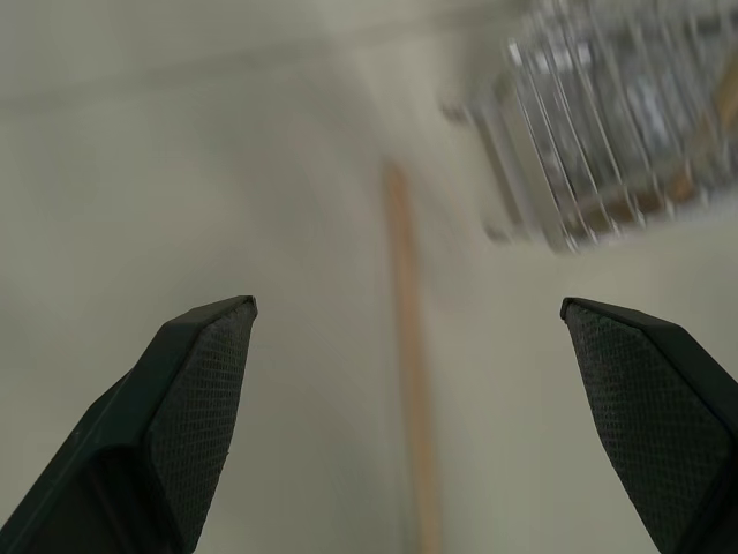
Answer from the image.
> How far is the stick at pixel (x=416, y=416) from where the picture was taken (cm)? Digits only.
15.9
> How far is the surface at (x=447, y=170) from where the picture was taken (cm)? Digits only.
17.9
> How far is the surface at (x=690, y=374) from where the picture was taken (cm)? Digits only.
6.5
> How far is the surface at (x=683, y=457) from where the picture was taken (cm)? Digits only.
6.4
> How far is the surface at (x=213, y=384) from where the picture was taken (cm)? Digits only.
7.8
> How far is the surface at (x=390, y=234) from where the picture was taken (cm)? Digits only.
16.9
